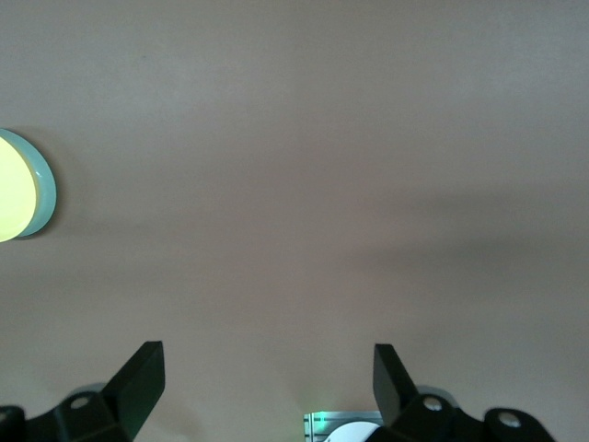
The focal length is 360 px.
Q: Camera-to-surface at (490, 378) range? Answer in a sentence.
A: Seen from the camera, the surface at (490, 378) lies at a depth of 0.638 metres.
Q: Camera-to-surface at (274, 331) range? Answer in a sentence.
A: Seen from the camera, the surface at (274, 331) lies at a depth of 0.633 metres.
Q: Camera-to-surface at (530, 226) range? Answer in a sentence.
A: Seen from the camera, the surface at (530, 226) lies at a depth of 0.566 metres.
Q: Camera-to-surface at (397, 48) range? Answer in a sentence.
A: Seen from the camera, the surface at (397, 48) lies at a depth of 0.508 metres.
